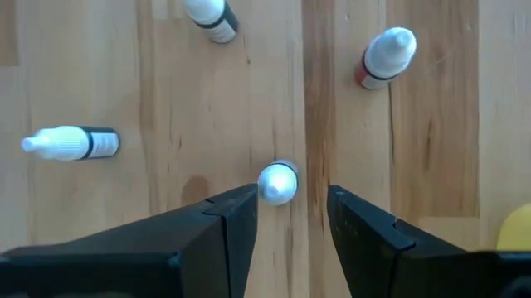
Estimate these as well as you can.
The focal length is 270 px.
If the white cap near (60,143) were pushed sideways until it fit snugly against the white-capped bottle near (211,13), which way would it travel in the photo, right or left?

right

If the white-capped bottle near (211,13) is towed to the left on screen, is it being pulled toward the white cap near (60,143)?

yes

